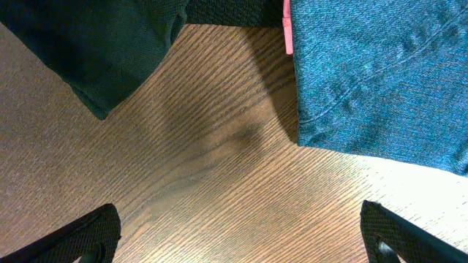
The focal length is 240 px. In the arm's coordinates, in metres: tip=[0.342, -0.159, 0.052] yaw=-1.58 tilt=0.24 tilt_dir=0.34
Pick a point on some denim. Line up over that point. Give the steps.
Denim: at (381, 48)
Where the gripper would land: (240, 165)
Offset right in the image ≈ 0.070 m
Offset up in the image ≈ 0.071 m
Image right, in the arm's axes = (cos(yaw), sin(yaw)) = (cos(-1.58), sin(-1.58)) = (-0.009, -1.000)
Image up, in the arm's axes = (-sin(yaw), cos(yaw)) = (1.000, -0.009)
Move = offset right × image right + offset up × image up = 0.070 × (-0.009, -1.000) + 0.071 × (1.000, -0.009) = (0.070, -0.071) m
New position = tip + move = (0.342, -0.159) + (0.070, -0.071) = (0.412, -0.230) m
Length of the move = √(0.070² + (-0.071)²) = 0.100 m
Lined up before the move (within 0.02 m)? 0.100 ≥ 0.02, so no
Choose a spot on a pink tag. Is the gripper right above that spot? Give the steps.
Pink tag: at (288, 13)
Where the gripper would land: (240, 165)
Offset right in the image ≈ 0.022 m
Offset up in the image ≈ 0.085 m
Image right, in the arm's axes = (cos(yaw), sin(yaw)) = (cos(-1.58), sin(-1.58)) = (-0.009, -1.000)
Image up, in the arm's axes = (-sin(yaw), cos(yaw)) = (1.000, -0.009)
Move = offset right × image right + offset up × image up = 0.022 × (-0.009, -1.000) + 0.085 × (1.000, -0.009) = (0.085, -0.023) m
New position = tip + move = (0.342, -0.159) + (0.085, -0.023) = (0.427, -0.182) m
Length of the move = √(0.085² + (-0.023)²) = 0.088 m
Lined up (within 0.02 m)? 0.088 ≥ 0.02, so no
